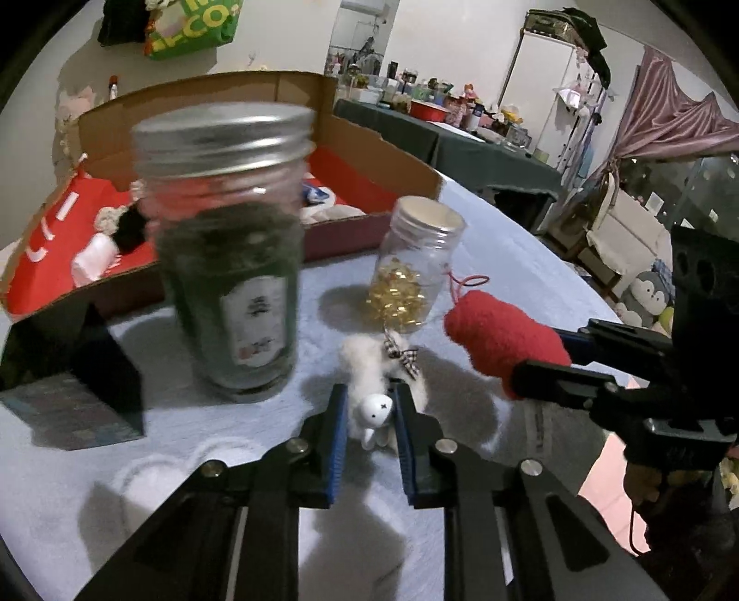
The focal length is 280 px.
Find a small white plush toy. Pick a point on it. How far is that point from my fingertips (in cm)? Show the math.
Where the fingertips would meet: pixel (369, 393), depth ≈ 13.1 cm
Small white plush toy: pixel (365, 355), depth ≈ 12.6 cm
Forward = object depth - fingertip depth = 12.6 - 13.1 = -0.5 cm
Right of the fingertips ≈ -0.2 cm
Down from the fingertips ≈ -1.9 cm
Straight-line distance = √(forward² + right² + down²) = √((-0.5)² + (-0.2)² + (-1.9)²) = 2.0 cm
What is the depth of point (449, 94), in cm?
108.9
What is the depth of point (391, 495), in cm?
11.3
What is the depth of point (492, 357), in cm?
12.3
